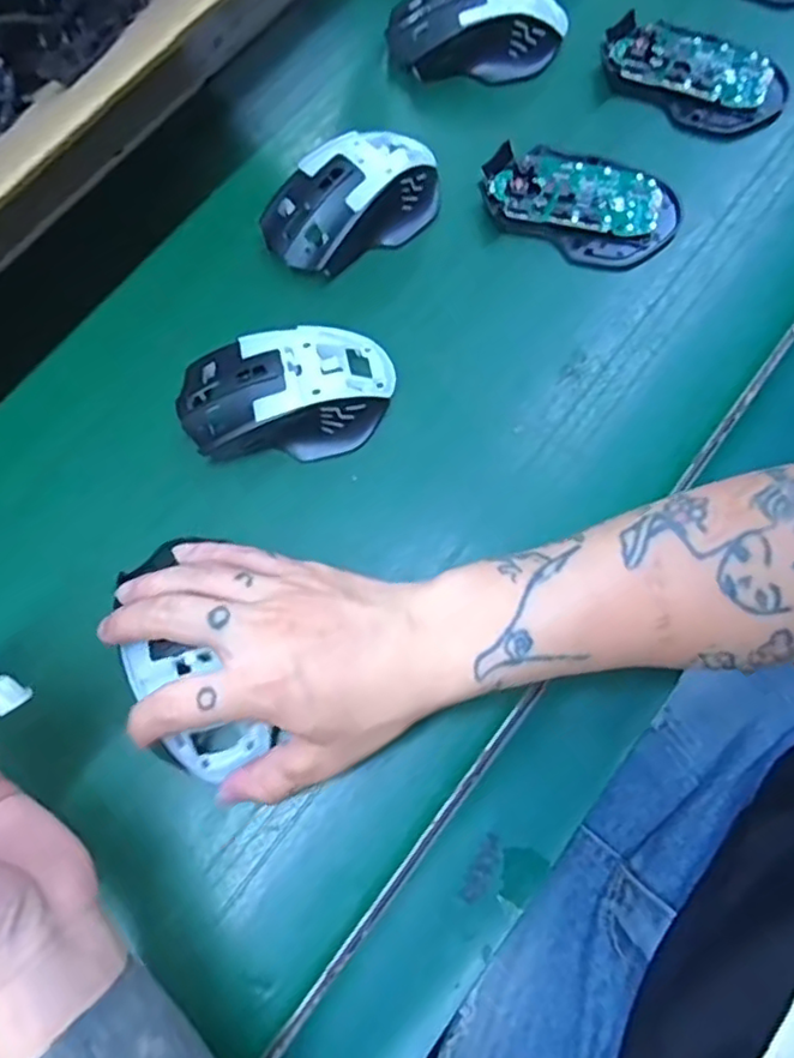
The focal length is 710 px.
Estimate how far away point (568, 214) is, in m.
0.419
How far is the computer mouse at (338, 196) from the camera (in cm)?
41.9
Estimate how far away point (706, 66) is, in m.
0.443
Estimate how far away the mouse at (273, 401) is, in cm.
38.2
